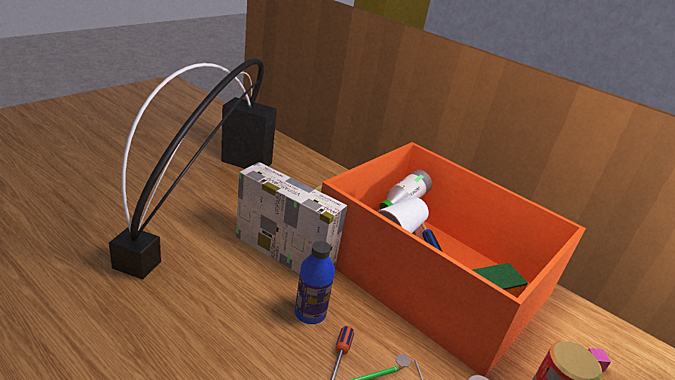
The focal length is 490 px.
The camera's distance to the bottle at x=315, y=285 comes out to seventy-nine centimetres.
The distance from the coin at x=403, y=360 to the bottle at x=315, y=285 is nineteen centimetres.
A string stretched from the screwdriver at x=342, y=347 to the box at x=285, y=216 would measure twenty-five centimetres.
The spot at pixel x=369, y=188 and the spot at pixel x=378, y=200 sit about seven centimetres from each other.
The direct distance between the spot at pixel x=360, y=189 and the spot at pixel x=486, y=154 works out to fifty-four centimetres.
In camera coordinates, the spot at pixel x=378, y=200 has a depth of one hundred ten centimetres.
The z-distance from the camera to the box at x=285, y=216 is eighty-nine centimetres.
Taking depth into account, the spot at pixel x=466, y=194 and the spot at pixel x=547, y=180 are thirty-eight centimetres apart.
